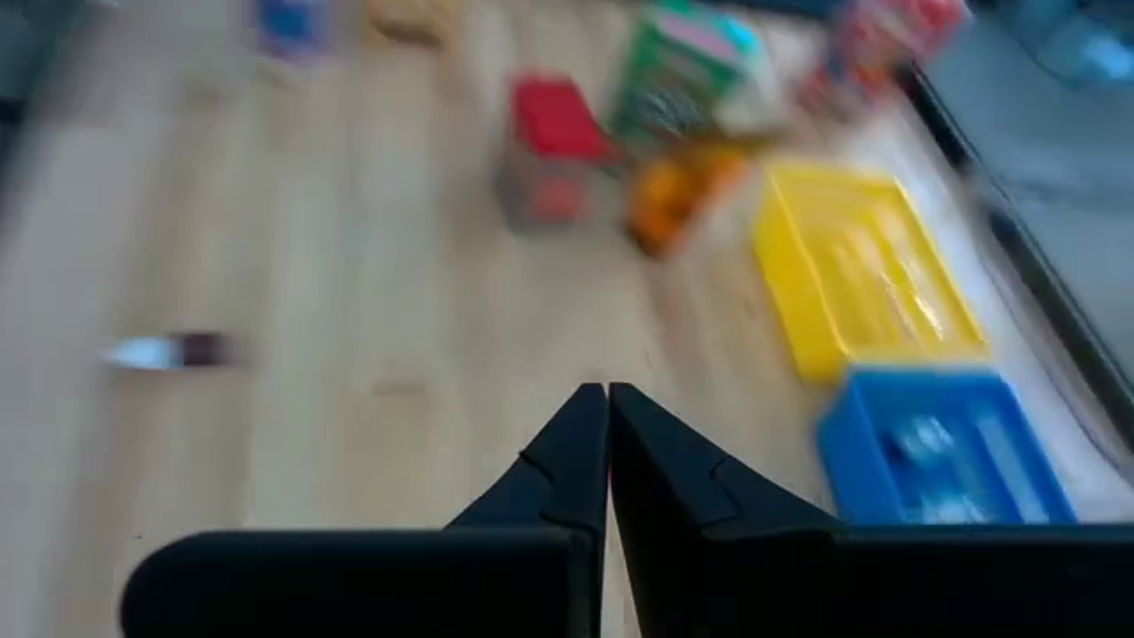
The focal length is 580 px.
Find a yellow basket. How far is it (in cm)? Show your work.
Pixel: (872, 307)
Edges: (775, 300), (931, 243)
Span in the image = sqrt((931 - 775)**2 + (300 - 243)**2) = 166 px
True span ~ 11.7 cm
Distance = focal length * true span / span in the image = 580 * 11.7 / 166 = 40.9 cm
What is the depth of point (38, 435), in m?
0.263
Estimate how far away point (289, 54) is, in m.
0.393
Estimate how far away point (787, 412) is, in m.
0.365
